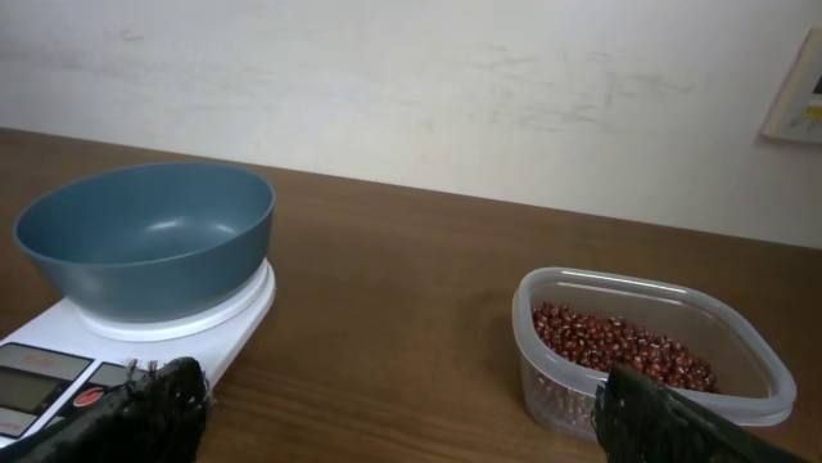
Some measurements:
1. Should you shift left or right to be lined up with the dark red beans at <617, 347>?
right
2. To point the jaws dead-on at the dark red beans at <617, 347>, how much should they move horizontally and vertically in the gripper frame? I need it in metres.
0.148 metres to the right, then 0.128 metres down
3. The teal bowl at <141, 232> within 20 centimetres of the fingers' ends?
no
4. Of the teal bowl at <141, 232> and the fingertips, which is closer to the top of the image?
the teal bowl at <141, 232>
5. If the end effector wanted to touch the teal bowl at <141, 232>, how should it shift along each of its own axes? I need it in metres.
0.238 metres to the left, then 0.083 metres down, then 0.261 metres forward
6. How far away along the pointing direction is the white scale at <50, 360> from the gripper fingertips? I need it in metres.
about 0.142 metres
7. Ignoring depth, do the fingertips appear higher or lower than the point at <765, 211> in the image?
lower
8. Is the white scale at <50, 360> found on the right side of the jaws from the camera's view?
no
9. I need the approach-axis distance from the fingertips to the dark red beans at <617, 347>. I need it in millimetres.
about 164 millimetres
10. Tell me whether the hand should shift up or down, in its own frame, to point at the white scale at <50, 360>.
down
